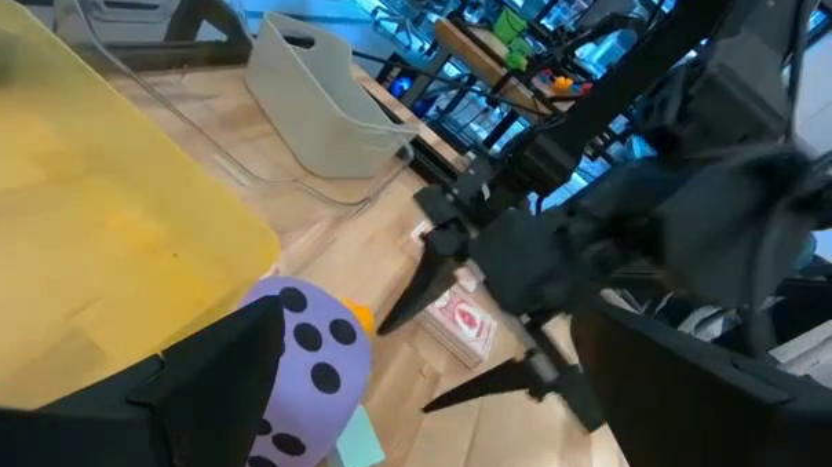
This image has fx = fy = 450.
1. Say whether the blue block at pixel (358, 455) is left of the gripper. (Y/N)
Y.
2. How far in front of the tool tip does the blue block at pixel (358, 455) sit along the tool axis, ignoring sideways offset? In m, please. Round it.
0.12 m.
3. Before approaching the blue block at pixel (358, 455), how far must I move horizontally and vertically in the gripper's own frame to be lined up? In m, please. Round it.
Left: 0.03 m, then down: 0.16 m.
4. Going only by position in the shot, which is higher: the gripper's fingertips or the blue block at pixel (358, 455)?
The gripper's fingertips.
